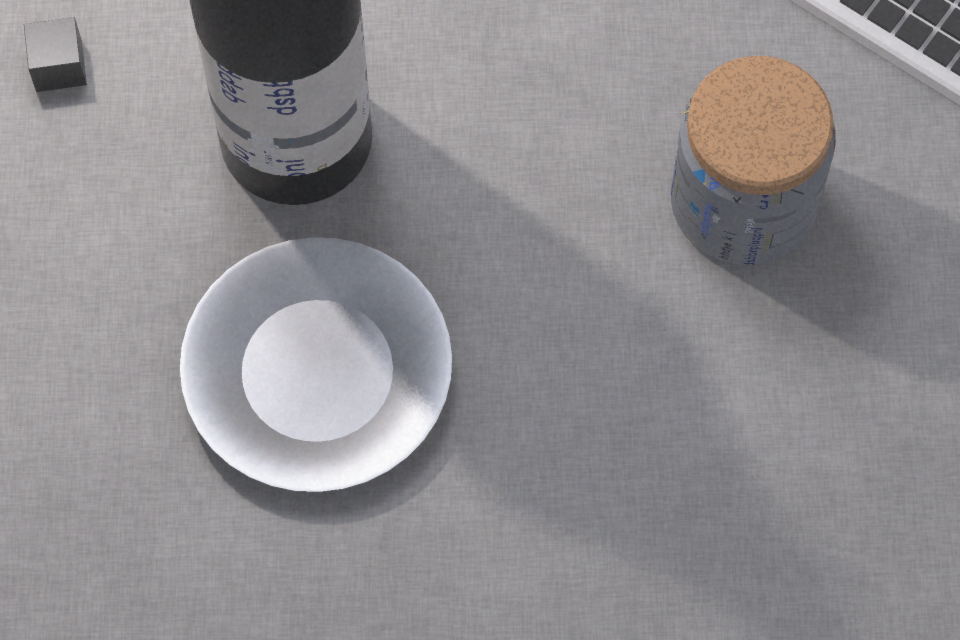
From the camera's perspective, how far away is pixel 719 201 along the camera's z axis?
57.89 inches

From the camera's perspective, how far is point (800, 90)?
4.805 ft

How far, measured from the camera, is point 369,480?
1.497 metres

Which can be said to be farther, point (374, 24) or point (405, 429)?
point (374, 24)

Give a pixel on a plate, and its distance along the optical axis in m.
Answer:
[316,364], 1.518 m

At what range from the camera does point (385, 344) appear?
152.2 centimetres

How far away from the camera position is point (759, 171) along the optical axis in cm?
144.7

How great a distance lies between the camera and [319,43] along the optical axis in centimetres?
139.0

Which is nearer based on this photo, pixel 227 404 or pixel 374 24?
pixel 227 404

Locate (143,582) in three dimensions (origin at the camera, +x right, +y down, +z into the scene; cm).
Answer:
(-18.2, 14.2, 147.6)

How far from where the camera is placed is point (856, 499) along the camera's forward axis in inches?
58.74

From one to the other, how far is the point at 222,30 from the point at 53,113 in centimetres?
23.8

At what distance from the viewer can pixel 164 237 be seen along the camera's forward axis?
1.550 meters

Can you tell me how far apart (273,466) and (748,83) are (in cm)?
33.0

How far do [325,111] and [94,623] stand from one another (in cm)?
30.1

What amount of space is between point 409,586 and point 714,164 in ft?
0.918

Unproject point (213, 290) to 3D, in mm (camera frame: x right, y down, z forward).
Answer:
(-148, -16, 1521)
